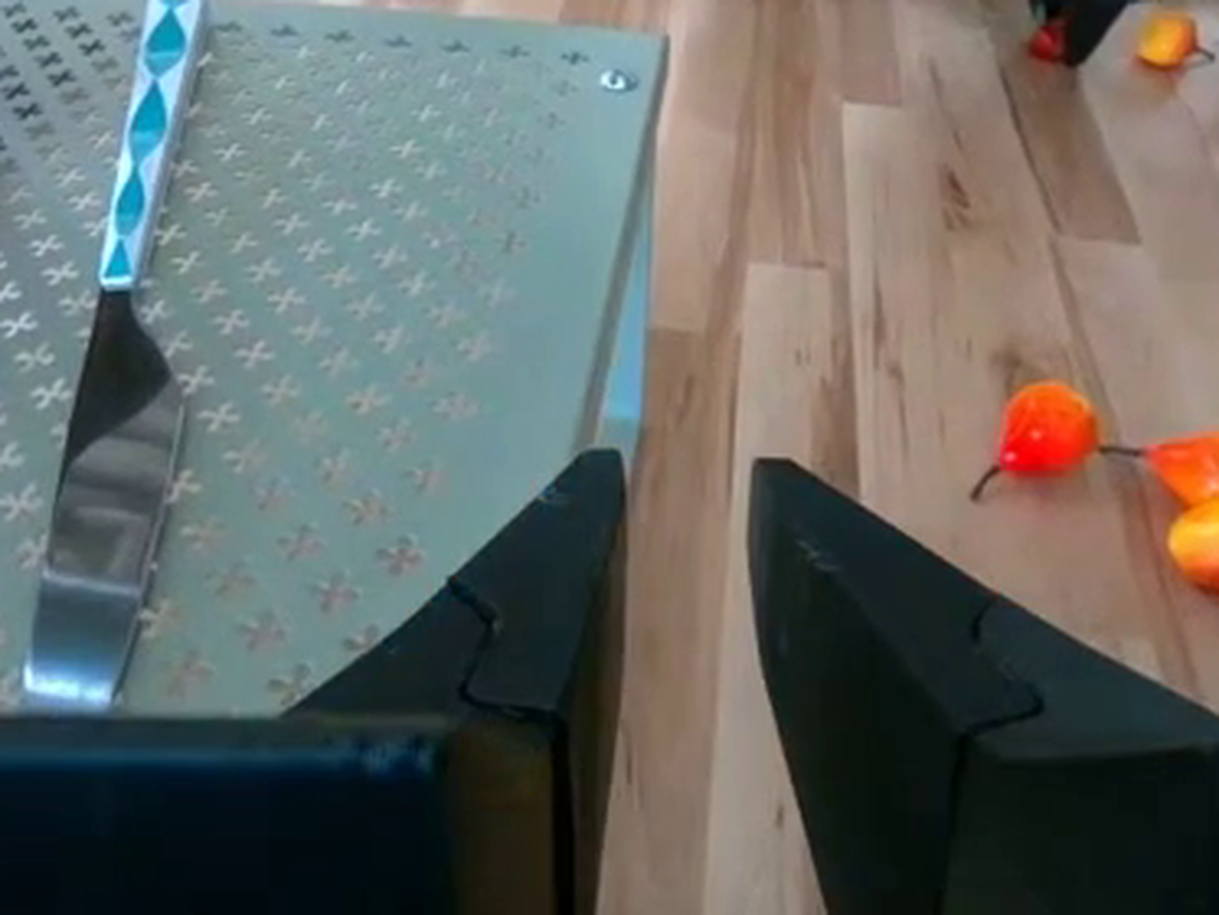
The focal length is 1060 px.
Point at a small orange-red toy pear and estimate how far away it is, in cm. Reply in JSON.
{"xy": [1050, 423], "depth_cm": 36.3}
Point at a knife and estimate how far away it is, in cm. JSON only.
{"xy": [99, 550], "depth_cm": 16.3}
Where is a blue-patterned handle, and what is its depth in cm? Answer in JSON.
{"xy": [171, 44], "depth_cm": 26.4}
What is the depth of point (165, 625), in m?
0.154
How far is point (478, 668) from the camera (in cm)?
6.3
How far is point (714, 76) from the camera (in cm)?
58.4
